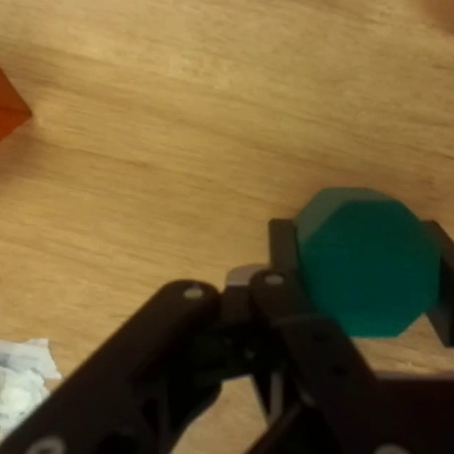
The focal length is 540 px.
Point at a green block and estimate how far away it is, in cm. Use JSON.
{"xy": [367, 250], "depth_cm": 14.0}
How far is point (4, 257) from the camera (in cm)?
19.0
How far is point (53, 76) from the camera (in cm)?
18.4
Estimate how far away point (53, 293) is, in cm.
19.0
